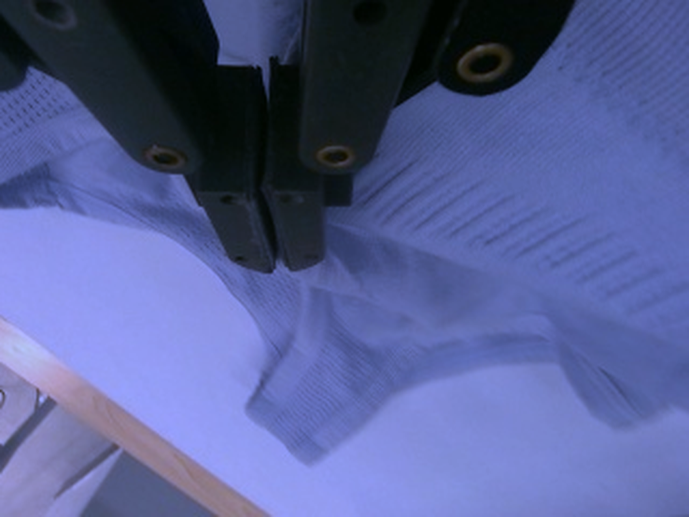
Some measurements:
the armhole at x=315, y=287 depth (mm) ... 212
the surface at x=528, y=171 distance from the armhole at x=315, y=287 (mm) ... 100
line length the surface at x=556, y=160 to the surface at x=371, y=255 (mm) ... 74
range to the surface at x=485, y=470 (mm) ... 273
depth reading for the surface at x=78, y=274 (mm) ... 260
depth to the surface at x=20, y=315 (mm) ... 293
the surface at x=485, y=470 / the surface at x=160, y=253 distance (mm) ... 219
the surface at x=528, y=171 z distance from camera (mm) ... 163
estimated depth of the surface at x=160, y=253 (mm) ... 237
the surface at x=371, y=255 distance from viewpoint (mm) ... 189
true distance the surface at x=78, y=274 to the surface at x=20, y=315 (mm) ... 73
